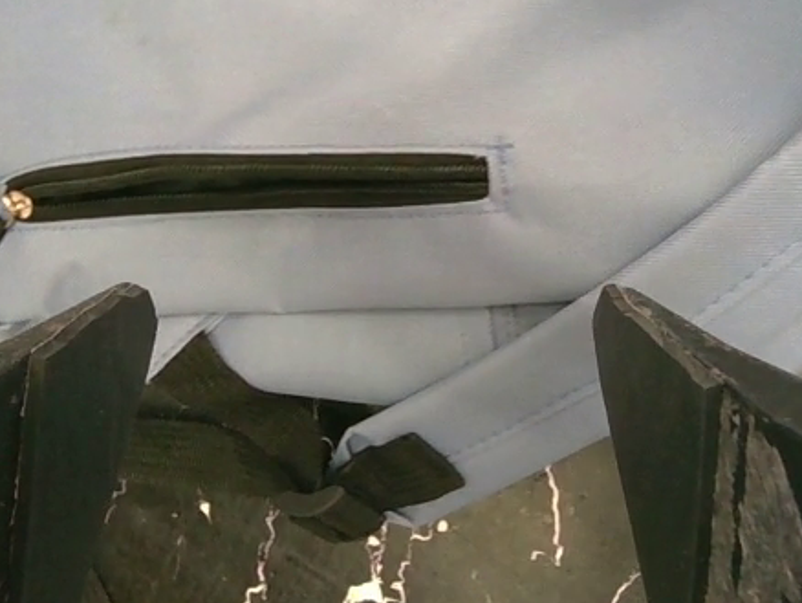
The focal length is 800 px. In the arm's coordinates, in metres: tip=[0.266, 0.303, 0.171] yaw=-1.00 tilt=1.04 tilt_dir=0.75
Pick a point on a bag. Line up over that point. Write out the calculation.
Bag: pixel (445, 41)
Spot straight below the gripper: (470, 310)
Gap right in the picture ≈ 0.001 m
Gap up in the picture ≈ 0.073 m
Picture right, in the arm's axes = (cos(yaw), sin(yaw)) = (cos(-1.00), sin(-1.00)) = (0.540, -0.841)
Picture up, in the arm's axes = (-sin(yaw), cos(yaw)) = (0.841, 0.540)
Move = gap right × picture right + gap up × picture up = 0.001 × (0.540, -0.841) + 0.073 × (0.841, 0.540) = (0.062, 0.039) m
New position = tip + move = (0.266, 0.303) + (0.062, 0.039) = (0.328, 0.342) m
Length of the move = √(0.062² + 0.039²) = 0.073 m
Lined up to begin with (within 0.02 m)? 0.073 ≥ 0.02, so no
